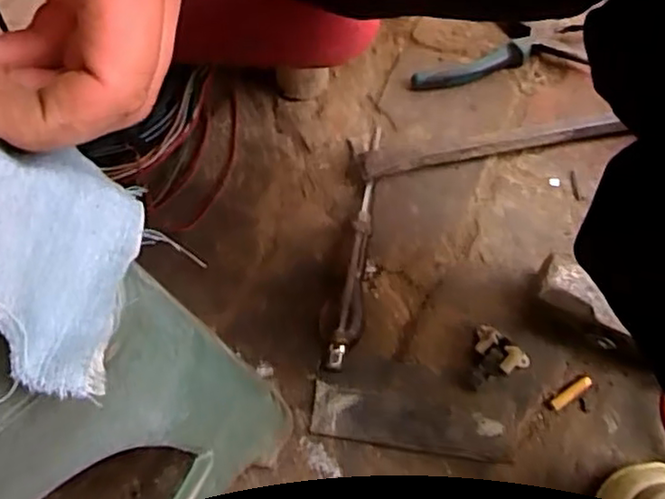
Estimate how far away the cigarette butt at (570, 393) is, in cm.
47.7
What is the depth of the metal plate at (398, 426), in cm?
46.8
